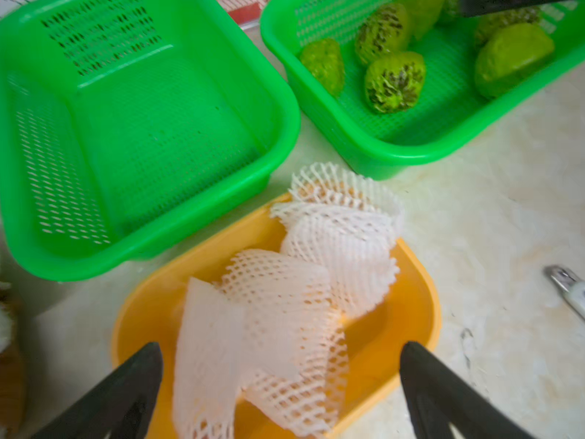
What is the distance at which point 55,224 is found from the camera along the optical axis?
0.703 ft

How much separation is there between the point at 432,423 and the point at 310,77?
25.3 cm

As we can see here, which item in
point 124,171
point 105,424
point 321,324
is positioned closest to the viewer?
point 105,424

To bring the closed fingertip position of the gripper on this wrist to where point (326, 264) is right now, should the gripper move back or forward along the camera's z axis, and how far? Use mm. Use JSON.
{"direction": "forward", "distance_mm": 100}

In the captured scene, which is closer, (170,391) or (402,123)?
(170,391)

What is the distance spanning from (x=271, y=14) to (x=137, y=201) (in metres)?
0.263

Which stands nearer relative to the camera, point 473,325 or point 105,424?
point 105,424

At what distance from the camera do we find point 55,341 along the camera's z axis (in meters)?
0.244

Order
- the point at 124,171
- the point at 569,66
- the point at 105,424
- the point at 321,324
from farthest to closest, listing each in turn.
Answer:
1. the point at 124,171
2. the point at 569,66
3. the point at 321,324
4. the point at 105,424

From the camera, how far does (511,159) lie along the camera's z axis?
0.321 m

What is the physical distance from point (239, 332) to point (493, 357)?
238 mm

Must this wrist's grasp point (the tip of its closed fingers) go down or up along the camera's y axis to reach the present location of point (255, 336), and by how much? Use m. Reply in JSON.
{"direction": "down", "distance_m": 0.032}

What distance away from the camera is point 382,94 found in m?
0.306

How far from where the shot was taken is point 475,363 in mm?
240

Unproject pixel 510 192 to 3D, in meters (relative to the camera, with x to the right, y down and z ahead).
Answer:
(0.256, -0.030, 0.304)

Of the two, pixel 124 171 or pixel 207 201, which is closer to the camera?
pixel 207 201

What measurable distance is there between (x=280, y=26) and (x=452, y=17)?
0.275 metres

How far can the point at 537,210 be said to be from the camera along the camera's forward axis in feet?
0.970

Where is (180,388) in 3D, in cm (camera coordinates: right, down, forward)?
(-8.9, 12.4, 19.1)

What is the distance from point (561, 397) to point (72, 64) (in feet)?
2.222

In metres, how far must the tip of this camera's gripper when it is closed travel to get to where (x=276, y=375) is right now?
0.100

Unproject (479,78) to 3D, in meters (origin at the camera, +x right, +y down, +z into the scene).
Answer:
(0.243, -0.172, 0.333)

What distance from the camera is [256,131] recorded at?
0.308 metres

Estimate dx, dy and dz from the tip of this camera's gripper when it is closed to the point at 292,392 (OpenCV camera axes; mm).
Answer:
(5, 63, 78)

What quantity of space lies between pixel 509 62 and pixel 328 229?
1.022 ft

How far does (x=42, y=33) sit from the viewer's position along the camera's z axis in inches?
12.12

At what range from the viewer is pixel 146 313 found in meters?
0.219
